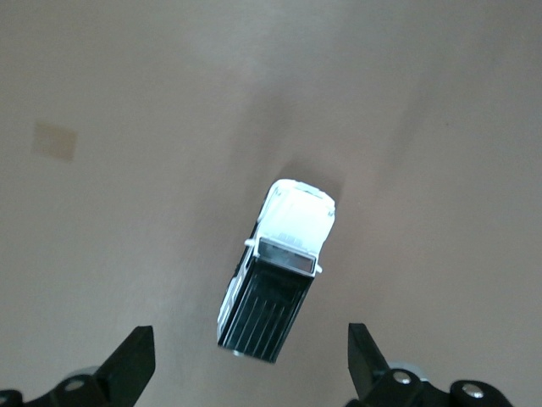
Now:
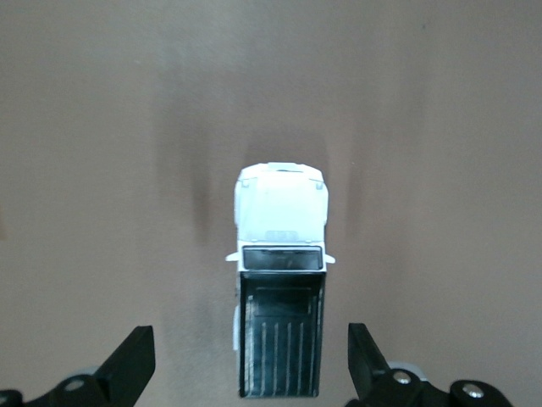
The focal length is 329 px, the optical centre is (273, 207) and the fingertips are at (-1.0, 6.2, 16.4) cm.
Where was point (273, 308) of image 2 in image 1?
[267, 289]
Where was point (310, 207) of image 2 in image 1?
[318, 225]
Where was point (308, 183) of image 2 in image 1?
[323, 209]
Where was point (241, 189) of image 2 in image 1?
[274, 195]
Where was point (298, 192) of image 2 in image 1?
[313, 212]
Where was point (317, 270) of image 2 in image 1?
[308, 274]
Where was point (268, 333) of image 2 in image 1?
[257, 306]
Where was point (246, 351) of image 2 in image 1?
[236, 314]
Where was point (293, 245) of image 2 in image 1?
[296, 249]
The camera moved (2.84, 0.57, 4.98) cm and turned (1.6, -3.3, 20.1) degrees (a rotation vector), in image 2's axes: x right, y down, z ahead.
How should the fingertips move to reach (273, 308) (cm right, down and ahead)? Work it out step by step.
Match in image 1: (267, 289)
Lens distortion: small
Corrected for the turn = (267, 289) rotated by (-1.6, 3.3, -20.1) degrees = (316, 293)
Disparity in x = 316 - 273 = 43 px
Pixels from centre = 316 - 273 = 43 px
Depth = (focal length * move right - pixels from centre * move ahead) / disparity = (329 * 2.84 - 43 * 4.98) / 43 = (934.36 - 214.14) / 43 = 720.22 / 43 = 16.7 cm
Right of the camera = (x - centre x) * depth / focal length = (273 - 273) * 16.7 / 329 = 0.0 cm
Down from the camera = (y - centre y) * depth / focal length = (308 - 207) * 16.7 / 329 = 5.1 cm
Offset = (right, down, depth) - fingertips = (0.0, 5.1, 16.7) - (-1.0, 6.2, 16.4) = (1.0, -1.1, 0.3) cm
Between the fingers? maybe
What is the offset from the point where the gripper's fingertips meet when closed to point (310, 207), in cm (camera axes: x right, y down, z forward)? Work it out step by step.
Match in image 1: (318, 225)
Lens distortion: small
Corrected for the turn = (318, 225) rotated by (-1.6, 3.3, -20.1) degrees = (342, 214)
Disparity in x = 342 - 310 = 32 px
Pixels from centre = 342 - 273 = 69 px
Depth = (focal length * move right - pixels from centre * move ahead) / disparity = (329 * 2.84 - 69 * 4.98) / 32 = (934.36 - 343.62) / 32 = 590.74 / 32 = 18.5 cm
Right of the camera = (x - centre x) * depth / focal length = (310 - 273) * 18.5 / 329 = 2.1 cm
Down from the camera = (y - centre y) * depth / focal length = (207 - 207) * 18.5 / 329 = 0.0 cm
Offset = (right, down, depth) - fingertips = (2.1, 0.0, 18.5) - (-1.0, 6.2, 16.4) = (3.1, -6.2, 2.1) cm
Between the fingers? no
